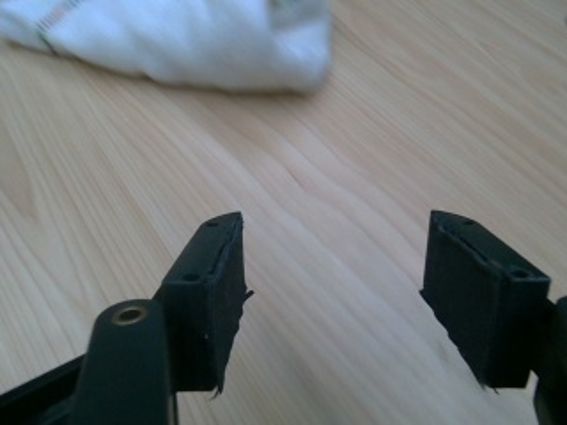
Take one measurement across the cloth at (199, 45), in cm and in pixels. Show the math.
Real size ≈ 17.6 cm
Edges: (23, 45), (328, 45)
Apparent size = 328 - 23 = 305 px
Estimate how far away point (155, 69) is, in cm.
20.8
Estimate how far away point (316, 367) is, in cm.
15.0
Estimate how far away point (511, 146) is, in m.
0.23
